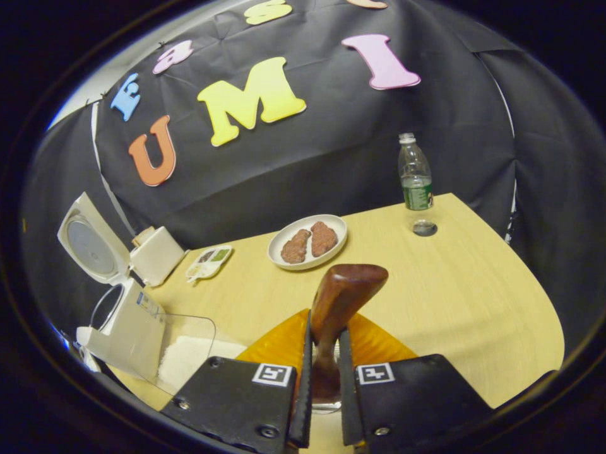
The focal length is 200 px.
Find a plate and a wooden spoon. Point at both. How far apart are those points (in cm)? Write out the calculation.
Plate: at (331, 219), depth ≈ 52.4 cm
Wooden spoon: at (350, 284), depth ≈ 7.9 cm
Offset in the image plane ≈ 5.8 cm
Depth offset = 52.4 − 7.9 = 44.5 cm
Straight-line distance = √(offset in the image plane² + depth offset²) = √(5.8² + 44.5²) = 44.9 cm
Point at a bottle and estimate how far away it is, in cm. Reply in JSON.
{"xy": [412, 166], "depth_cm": 32.1}
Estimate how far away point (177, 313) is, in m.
0.38
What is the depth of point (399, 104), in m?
0.47
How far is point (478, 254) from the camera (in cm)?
27.4
